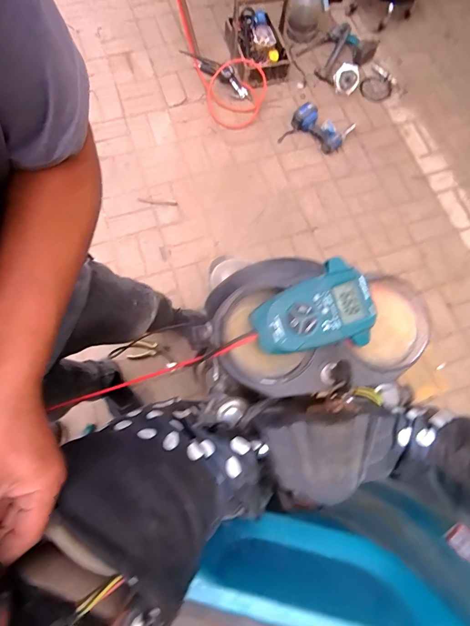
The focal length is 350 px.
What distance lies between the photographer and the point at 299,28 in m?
1.707

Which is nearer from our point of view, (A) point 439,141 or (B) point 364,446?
(B) point 364,446

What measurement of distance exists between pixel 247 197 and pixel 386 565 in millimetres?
1356

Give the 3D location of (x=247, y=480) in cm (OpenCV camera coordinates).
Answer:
(1.2, 15.7, 32.9)

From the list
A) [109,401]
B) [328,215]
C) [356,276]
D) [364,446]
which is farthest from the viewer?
[328,215]

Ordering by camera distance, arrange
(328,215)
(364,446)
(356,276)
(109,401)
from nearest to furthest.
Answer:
1. (356,276)
2. (364,446)
3. (109,401)
4. (328,215)

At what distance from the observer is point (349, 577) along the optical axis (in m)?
0.385

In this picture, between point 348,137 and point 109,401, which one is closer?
point 109,401

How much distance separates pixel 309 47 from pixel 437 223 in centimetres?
106.7

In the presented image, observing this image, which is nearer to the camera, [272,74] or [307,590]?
[307,590]

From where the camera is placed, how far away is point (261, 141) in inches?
61.83

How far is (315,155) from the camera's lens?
1.554 m

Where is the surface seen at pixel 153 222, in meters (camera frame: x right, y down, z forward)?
(-0.328, -0.367, 1.417)

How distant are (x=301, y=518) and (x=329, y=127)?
1609mm

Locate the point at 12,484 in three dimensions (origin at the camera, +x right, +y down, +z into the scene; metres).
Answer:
(-0.158, 0.122, 0.249)

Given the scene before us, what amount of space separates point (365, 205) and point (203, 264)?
0.734 metres

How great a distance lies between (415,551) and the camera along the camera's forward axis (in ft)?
1.451

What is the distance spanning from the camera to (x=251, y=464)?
33.1 centimetres

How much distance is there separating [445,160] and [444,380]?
103.8cm

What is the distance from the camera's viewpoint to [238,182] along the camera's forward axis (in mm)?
1522

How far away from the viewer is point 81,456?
32.6 centimetres

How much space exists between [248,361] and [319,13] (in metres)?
2.054

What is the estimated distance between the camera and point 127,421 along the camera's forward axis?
379 mm
